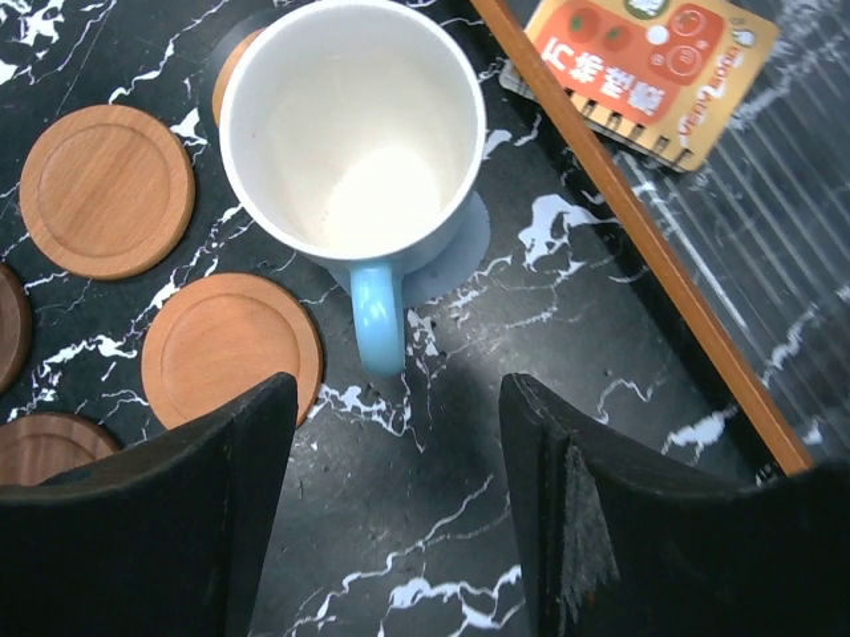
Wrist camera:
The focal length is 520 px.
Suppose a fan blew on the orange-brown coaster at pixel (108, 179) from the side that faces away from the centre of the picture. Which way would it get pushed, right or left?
Right.

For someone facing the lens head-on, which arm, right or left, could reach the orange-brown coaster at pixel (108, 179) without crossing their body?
Right.

